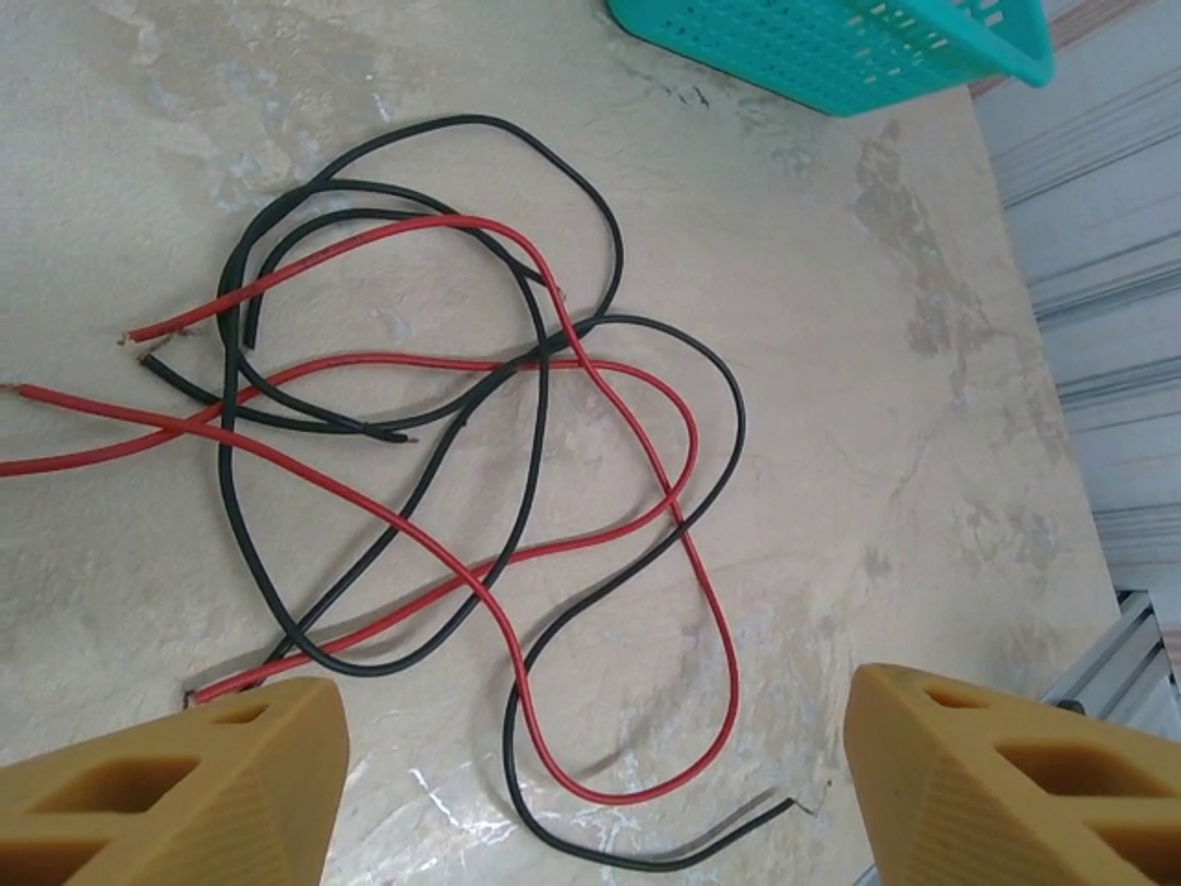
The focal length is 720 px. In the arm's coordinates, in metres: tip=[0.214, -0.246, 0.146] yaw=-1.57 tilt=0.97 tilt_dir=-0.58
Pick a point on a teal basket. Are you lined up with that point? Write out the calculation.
Teal basket: at (842, 56)
Spot straight below the gripper: (286, 680)
Error right in the image ≈ 0.207 m
Error up in the image ≈ 0.291 m
Image right, in the arm's axes = (cos(yaw), sin(yaw)) = (cos(-1.57), sin(-1.57)) = (0.001, -1.000)
Image up, in the arm's axes = (-sin(yaw), cos(yaw)) = (1.000, 0.001)
Move = error right * image right + error up * image up = 0.207 * (0.001, -1.000) + 0.291 * (1.000, 0.001) = (0.291, -0.207) m
Target = tip + move = (0.214, -0.246) + (0.291, -0.207) = (0.505, -0.453) m
Length of the move = sqrt(0.291^2 + (-0.207)^2) = 0.357 m
Lined up (within 0.02 m)? 0.357 >= 0.02, so no
